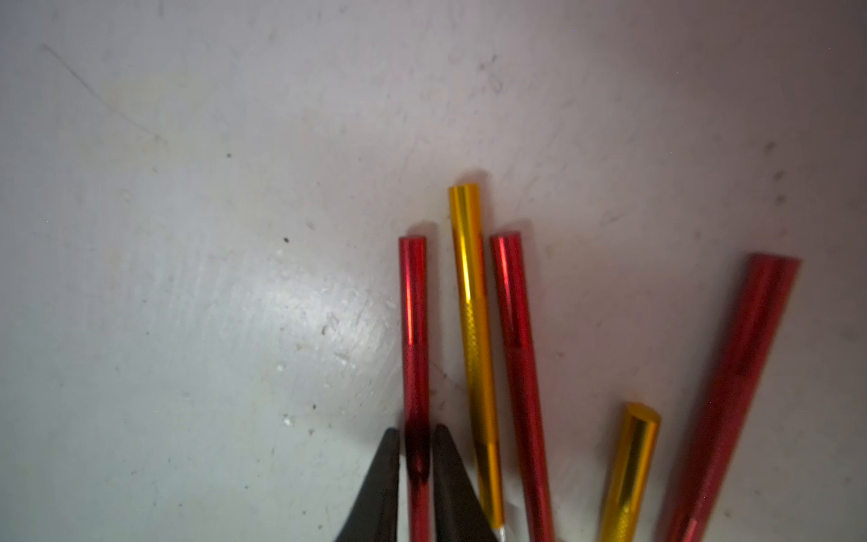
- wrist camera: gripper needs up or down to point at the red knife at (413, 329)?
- Up
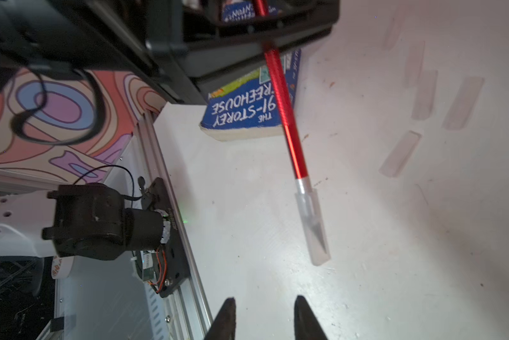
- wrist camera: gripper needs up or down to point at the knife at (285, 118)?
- Up
